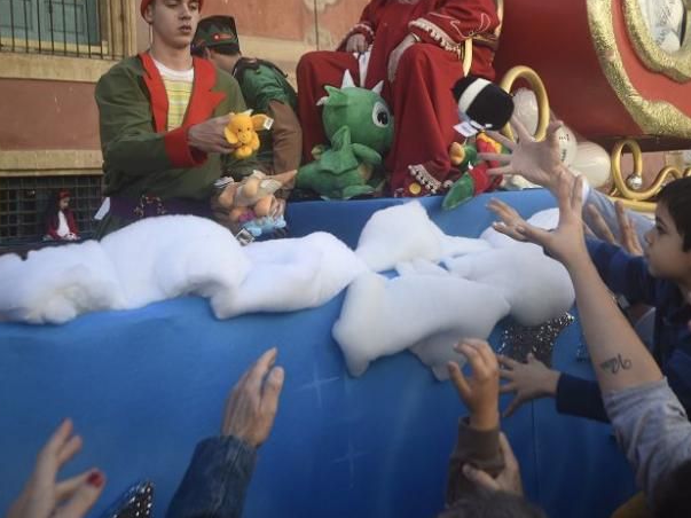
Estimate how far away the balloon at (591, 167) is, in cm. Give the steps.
Edges: (591, 141), (591, 187)
True span ~ 16.4 cm
Span in the image = 187 - 141 = 46 px
Focal length ~ 920 px
Depth = focal length * true span / span in the image = 920 * 16.4 / 46 = 328.0 cm
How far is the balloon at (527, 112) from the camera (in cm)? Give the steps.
Edges: (527, 88), (526, 132)
True span ~ 14.8 cm
Span in the image = sqrt((527 - 526)**2 + (132 - 88)**2) = 44 px
Depth = focal length * true span / span in the image = 920 * 14.8 / 44 = 309.5 cm
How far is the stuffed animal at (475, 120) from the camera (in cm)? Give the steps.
Edges: (469, 74), (456, 207)
True span ~ 38.5 cm
Span in the image = sqrt((469 - 456)**2 + (207 - 74)**2) = 134 px
Depth = focal length * true span / span in the image = 920 * 38.5 / 134 = 264.3 cm
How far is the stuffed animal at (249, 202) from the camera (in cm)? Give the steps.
Edges: (212, 205), (285, 205)
True span ~ 17.0 cm
Span in the image = 285 - 212 = 73 px
Depth = focal length * true span / span in the image = 920 * 17.0 / 73 = 214.2 cm
